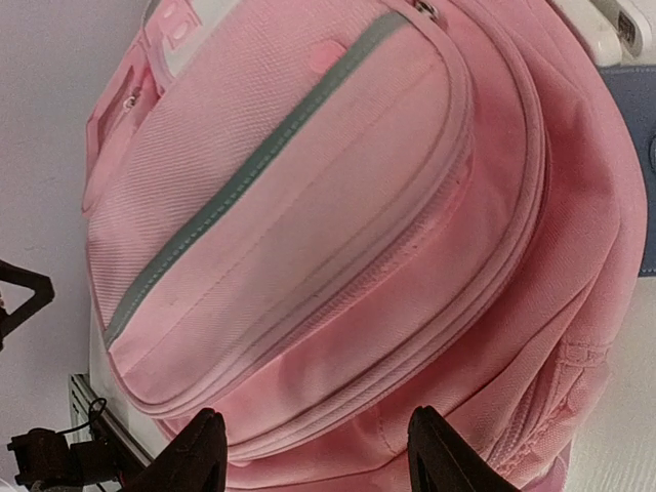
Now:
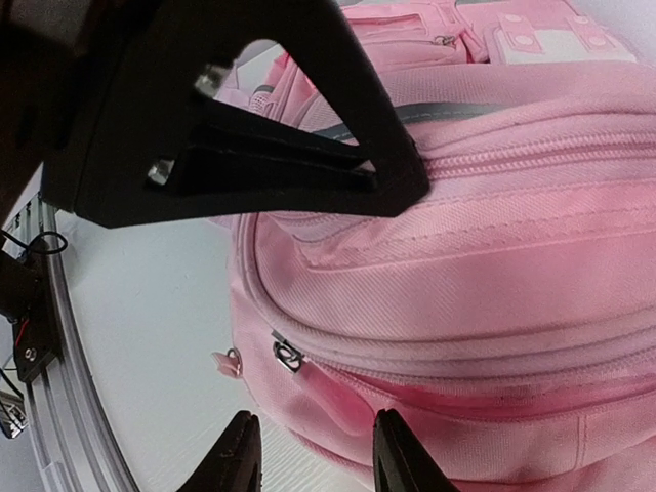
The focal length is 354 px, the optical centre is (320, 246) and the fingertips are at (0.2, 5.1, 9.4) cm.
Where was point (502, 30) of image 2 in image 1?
[165, 35]
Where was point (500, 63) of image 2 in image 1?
[169, 82]
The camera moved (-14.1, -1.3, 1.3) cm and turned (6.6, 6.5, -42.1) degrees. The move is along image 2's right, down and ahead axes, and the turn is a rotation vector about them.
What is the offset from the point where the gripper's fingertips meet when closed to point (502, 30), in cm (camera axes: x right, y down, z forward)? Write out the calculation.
In image 1: (165, 35)
Lens distortion: too large to triangulate
Depth ≈ 19.5 cm
Right of the camera ≈ 12.9 cm
Down from the camera ≈ -15.3 cm
Offset = (right, down, depth) − fingertips = (12.9, -15.3, 19.5) − (0.2, 5.1, 9.4) = (12.7, -20.4, 10.1) cm
Between the fingers? no
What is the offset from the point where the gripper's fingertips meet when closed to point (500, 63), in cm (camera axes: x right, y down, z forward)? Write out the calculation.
In image 1: (169, 82)
Lens distortion: too large to triangulate
Depth ≈ 17.9 cm
Right of the camera ≈ 11.1 cm
Down from the camera ≈ -11.4 cm
Offset = (right, down, depth) − fingertips = (11.1, -11.4, 17.9) − (0.2, 5.1, 9.4) = (10.9, -16.5, 8.5) cm
Between the fingers? no
